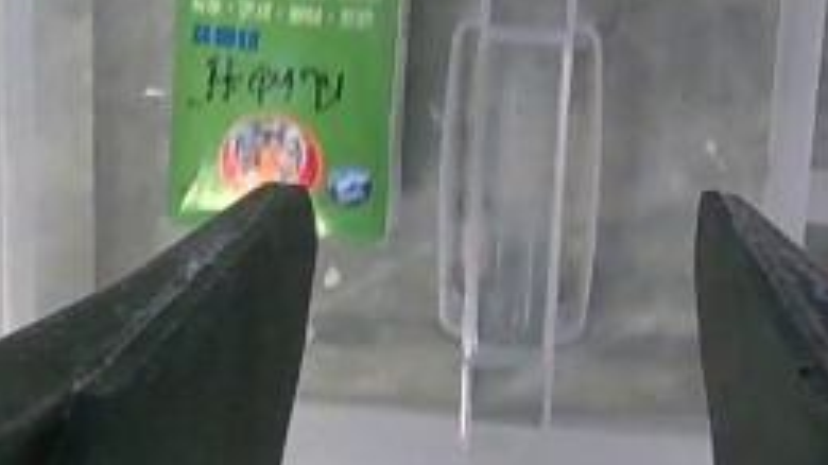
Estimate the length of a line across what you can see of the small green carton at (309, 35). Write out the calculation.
True span ≈ 3.4 cm
Edges: (177, 26), (406, 42)
Span in pixels = sqrt((406 - 177)^2 + (42 - 26)^2) = 230 px
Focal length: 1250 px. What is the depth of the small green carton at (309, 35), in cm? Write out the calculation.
Depth = focal length * true span / span in pixels = 1250 * 3.4 / 230 = 18.5 cm
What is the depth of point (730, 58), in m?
0.206
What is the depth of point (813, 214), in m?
0.211
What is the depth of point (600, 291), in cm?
21.3
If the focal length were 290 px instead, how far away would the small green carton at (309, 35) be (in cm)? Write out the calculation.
Depth = focal length * true span / span in pixels = 290 * 3.4 / 230 = 4.3 cm
